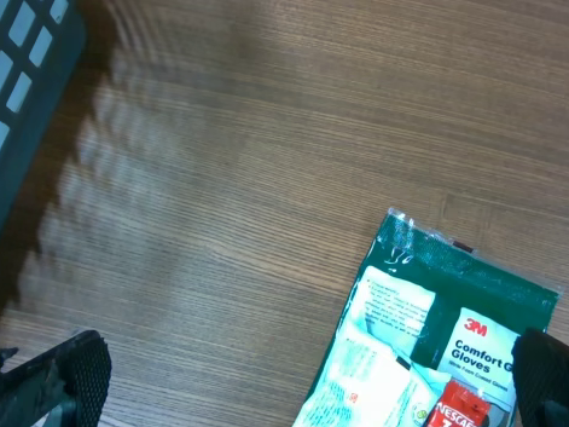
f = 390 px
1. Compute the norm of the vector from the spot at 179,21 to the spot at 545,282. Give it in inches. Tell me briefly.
14.6 inches or so.
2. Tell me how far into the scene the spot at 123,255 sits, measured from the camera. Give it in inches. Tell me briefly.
Estimated at 11.9 inches.
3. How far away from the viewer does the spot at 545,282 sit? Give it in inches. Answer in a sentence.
That's 11.1 inches.
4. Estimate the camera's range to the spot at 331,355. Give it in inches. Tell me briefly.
10.4 inches from the camera.
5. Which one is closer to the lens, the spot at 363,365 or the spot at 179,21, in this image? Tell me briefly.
the spot at 363,365
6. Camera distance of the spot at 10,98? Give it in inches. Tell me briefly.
10.6 inches.
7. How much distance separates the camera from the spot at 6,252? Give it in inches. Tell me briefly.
Around 12.0 inches.
